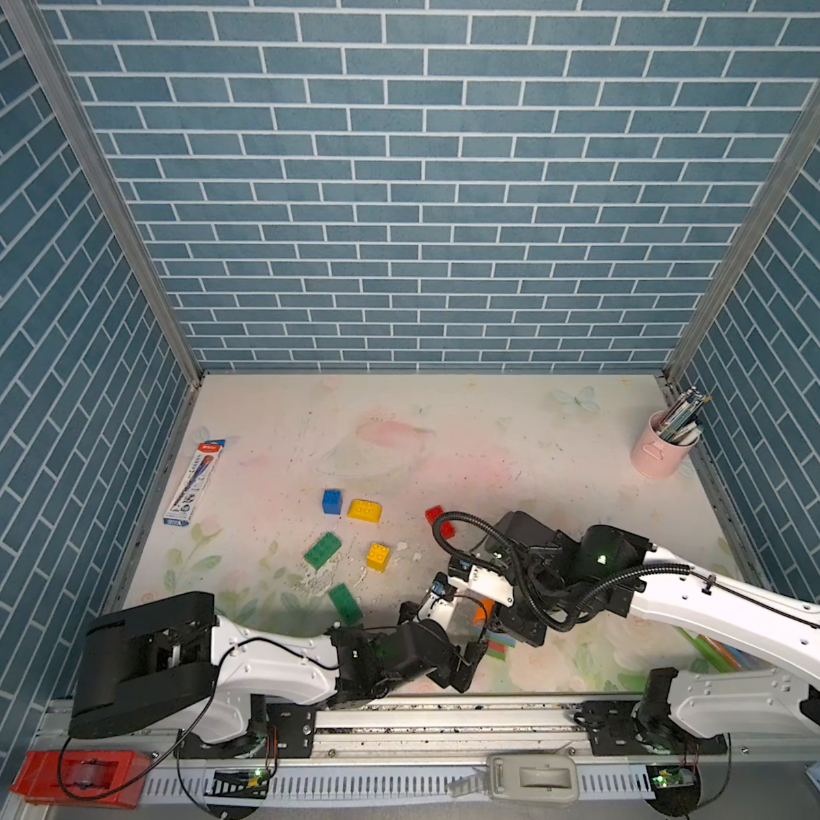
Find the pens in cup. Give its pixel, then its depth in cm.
(680, 425), 98.7 cm
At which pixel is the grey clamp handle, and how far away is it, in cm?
(508, 777), 69.6 cm
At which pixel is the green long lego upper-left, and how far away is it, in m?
(322, 551), 0.928 m
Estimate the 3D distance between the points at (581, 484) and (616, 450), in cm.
13.1
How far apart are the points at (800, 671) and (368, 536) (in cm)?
67.7
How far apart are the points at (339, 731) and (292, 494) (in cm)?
43.4
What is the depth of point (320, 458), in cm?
107.2
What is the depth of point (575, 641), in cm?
84.2
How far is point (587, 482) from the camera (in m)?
1.044
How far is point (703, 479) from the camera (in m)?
1.069
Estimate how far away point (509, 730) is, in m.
0.769
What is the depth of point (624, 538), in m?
0.528
